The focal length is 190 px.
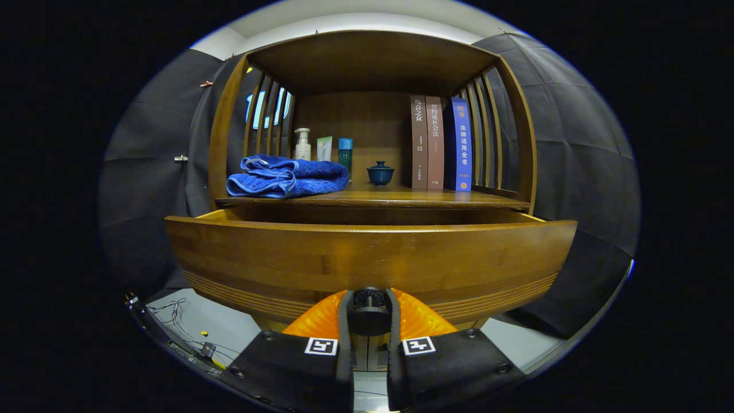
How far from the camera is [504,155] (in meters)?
0.685

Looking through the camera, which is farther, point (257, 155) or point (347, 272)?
point (257, 155)

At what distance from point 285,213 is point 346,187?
0.561 ft

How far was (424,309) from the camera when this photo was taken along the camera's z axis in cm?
10.2

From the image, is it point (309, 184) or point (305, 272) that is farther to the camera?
point (309, 184)

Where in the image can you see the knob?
(370, 307)

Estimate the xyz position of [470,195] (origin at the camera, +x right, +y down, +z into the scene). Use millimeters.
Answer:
(185, -41, 316)

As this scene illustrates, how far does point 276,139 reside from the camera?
1.427 ft

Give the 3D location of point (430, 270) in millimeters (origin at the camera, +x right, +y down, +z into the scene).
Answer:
(47, 52, 140)

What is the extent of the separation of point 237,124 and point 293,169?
980 millimetres

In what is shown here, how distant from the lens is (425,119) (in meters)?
0.370

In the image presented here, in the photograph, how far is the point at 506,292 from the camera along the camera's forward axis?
0.487ft

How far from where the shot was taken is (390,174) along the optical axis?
1.517ft

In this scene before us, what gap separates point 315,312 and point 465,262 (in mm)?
124

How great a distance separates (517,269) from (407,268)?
12.6 centimetres

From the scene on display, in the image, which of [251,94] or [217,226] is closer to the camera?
[217,226]

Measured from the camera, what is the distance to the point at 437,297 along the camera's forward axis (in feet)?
0.476

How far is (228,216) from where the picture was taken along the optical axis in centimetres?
24.2

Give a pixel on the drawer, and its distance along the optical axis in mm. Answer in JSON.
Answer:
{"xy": [367, 258], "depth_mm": 137}
